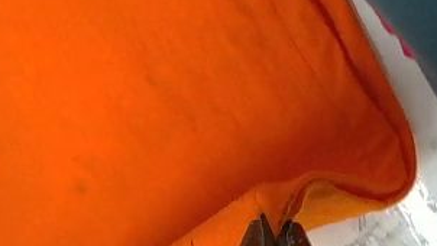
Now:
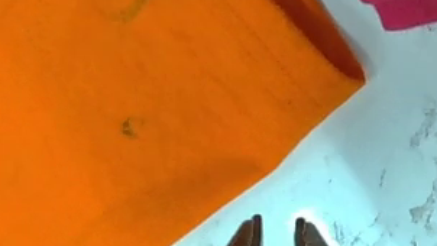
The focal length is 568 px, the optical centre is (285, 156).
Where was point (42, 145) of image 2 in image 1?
[111, 111]
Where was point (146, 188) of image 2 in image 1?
[198, 158]
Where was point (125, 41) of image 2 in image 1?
[181, 26]
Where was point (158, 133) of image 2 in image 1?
[208, 112]
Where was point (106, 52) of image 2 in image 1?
[165, 35]
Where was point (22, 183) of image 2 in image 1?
[95, 141]
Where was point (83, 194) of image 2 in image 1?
[145, 157]
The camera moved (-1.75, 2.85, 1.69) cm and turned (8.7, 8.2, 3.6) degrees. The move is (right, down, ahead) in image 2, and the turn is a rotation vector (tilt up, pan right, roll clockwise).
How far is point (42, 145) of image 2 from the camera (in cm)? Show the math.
In image 1: (111, 111)
Lens distortion: small
With the camera's turn undone = (111, 111) rotated by (-8.7, -8.2, -3.6) degrees = (17, 212)
Disparity in y = 212 - 145 = 67 px
Pixels from centre = 212 - 156 = 56 px
Depth = (focal length · move down - pixels from centre · move ahead) / disparity = (568 · 2.85 - 56 · 1.69) / 67 = (1618.8 - 94.64) / 67 = 1524.16 / 67 = 22.7 cm
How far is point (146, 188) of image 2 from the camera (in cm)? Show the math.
In image 1: (198, 158)
Lens distortion: small
With the camera's turn undone = (198, 158) rotated by (-8.7, -8.2, -3.6) degrees = (114, 255)
Disparity in y = 255 - 188 = 67 px
Pixels from centre = 255 - 156 = 99 px
Depth = (focal length · move down - pixels from centre · move ahead) / disparity = (568 · 2.85 - 99 · 1.69) / 67 = (1618.8 - 167.31) / 67 = 1451.49 / 67 = 21.7 cm
